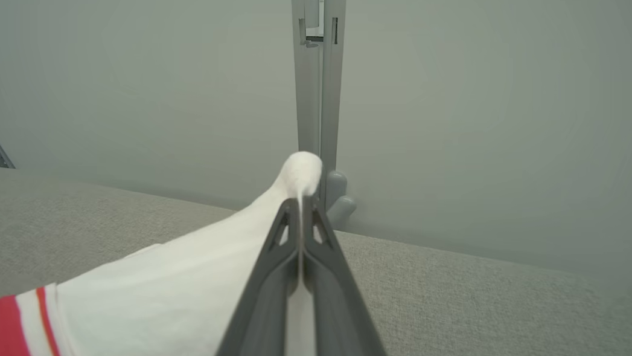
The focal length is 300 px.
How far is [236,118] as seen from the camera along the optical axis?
0.540m

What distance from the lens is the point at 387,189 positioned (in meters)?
0.571

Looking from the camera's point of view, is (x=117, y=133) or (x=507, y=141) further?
(x=117, y=133)

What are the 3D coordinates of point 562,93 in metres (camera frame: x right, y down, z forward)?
(0.330, -0.114, 0.423)

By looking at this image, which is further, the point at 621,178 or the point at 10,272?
the point at 621,178

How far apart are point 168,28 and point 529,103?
1.839 ft

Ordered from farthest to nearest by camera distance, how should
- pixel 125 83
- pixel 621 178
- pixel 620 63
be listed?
pixel 125 83
pixel 621 178
pixel 620 63

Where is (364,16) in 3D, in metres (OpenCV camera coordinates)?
(0.067, -0.224, 0.422)

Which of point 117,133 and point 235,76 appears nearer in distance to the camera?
point 235,76

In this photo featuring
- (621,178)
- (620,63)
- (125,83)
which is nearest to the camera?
(620,63)

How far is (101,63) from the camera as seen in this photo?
53.5 cm

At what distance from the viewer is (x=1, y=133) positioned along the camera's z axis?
0.721 meters

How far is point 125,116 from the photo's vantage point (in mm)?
594

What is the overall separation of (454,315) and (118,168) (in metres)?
0.754

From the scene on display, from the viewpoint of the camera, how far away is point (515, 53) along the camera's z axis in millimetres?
409

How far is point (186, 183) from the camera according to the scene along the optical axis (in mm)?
660

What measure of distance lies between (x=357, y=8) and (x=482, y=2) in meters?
0.155

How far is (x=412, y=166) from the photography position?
53.4 centimetres

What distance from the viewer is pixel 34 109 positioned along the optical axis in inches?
25.15

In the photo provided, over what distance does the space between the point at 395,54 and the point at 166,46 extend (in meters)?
0.375

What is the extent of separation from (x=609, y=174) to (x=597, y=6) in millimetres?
247

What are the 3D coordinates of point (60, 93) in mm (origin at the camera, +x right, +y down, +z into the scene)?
(-559, -186, 596)
